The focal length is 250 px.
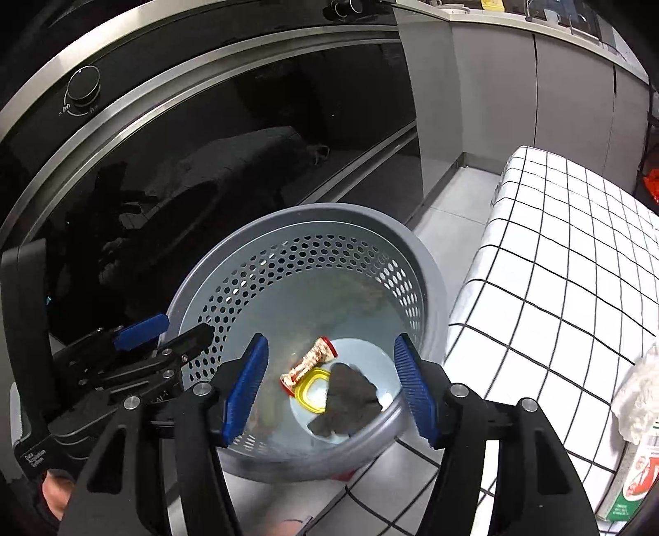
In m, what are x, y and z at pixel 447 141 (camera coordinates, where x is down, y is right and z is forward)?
(-0.545, 0.454, 0.802)

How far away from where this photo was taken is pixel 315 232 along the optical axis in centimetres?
28.9

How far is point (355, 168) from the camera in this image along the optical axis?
1.600 feet

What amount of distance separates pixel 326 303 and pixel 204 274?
6.96 inches

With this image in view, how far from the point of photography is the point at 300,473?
113 mm

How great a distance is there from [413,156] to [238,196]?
55.0 centimetres

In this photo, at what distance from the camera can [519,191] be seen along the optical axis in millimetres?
240

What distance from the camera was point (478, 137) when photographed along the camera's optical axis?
872mm

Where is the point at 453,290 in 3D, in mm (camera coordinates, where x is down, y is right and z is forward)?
(27, 354, 670)

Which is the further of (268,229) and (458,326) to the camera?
(268,229)

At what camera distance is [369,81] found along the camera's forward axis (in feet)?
1.327

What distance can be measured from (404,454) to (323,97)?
48.1cm

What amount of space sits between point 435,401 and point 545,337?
144 millimetres

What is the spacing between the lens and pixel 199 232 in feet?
1.010

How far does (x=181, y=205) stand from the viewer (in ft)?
0.896

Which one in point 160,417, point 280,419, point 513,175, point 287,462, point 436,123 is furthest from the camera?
point 436,123

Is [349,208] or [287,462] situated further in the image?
[349,208]

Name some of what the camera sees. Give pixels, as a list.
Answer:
- checked cloth (556,268)
- crumpled tissue (639,396)
